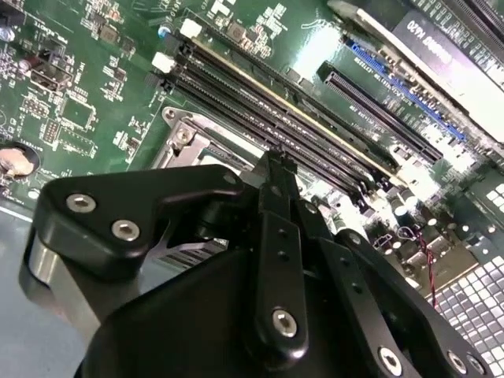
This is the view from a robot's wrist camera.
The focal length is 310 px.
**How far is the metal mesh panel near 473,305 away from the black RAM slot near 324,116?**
154mm

